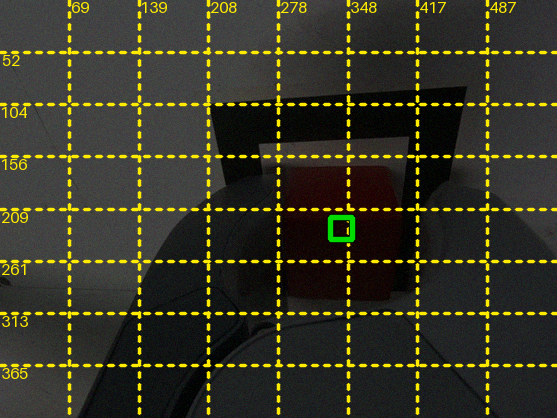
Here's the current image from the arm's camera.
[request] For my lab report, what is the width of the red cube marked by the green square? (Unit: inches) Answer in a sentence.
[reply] The estimated width of the red cube marked by the green square is 1.6 inches.
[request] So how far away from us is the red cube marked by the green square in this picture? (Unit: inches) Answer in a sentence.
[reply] The camera sees the red cube marked by the green square at a depth of 4.5 inches.
